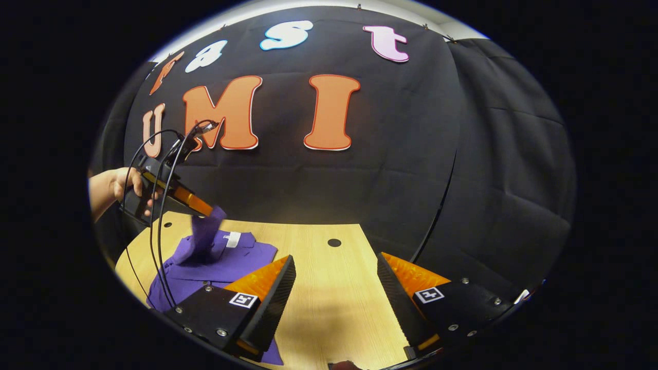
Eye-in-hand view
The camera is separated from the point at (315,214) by 676 millimeters.
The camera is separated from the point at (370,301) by 322 millimeters.
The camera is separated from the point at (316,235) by 636 millimeters.
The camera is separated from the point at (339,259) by 501 millimeters.
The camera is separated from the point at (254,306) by 60 millimeters.
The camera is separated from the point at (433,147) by 536 millimeters.
